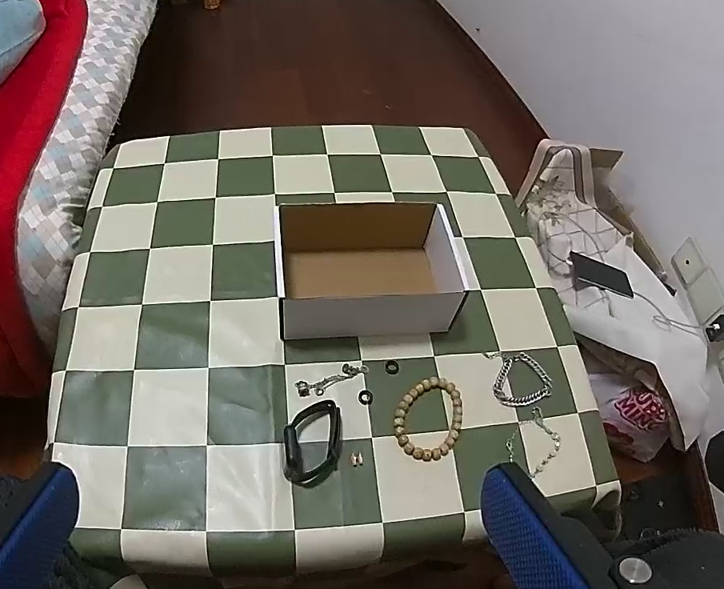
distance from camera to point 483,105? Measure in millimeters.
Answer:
~1666 mm
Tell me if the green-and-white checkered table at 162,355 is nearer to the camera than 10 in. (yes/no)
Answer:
no
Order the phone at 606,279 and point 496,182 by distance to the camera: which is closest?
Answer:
point 496,182
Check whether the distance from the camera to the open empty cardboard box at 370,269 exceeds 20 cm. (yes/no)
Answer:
yes
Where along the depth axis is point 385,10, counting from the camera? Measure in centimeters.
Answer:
~213.1 cm
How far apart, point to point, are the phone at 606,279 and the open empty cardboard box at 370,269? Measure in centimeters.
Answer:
~63.2 cm
